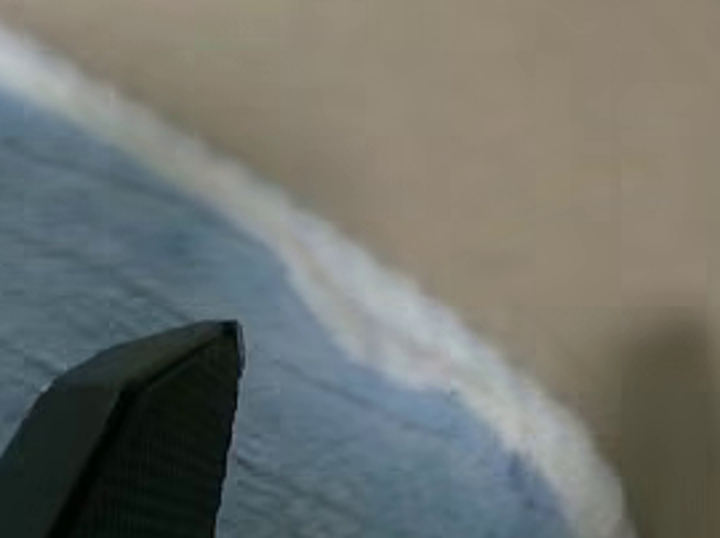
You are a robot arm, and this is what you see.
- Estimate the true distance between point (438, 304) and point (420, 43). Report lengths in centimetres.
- ~3.9 centimetres
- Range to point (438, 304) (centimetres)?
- ~12.7 centimetres
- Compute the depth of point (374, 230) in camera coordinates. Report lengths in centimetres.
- ~12.9 centimetres
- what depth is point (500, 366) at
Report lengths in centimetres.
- ~12.5 centimetres
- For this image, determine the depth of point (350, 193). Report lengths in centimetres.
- ~13.1 centimetres
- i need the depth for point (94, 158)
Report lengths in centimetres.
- ~12.7 centimetres
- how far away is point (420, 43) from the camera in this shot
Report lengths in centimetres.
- ~14.4 centimetres
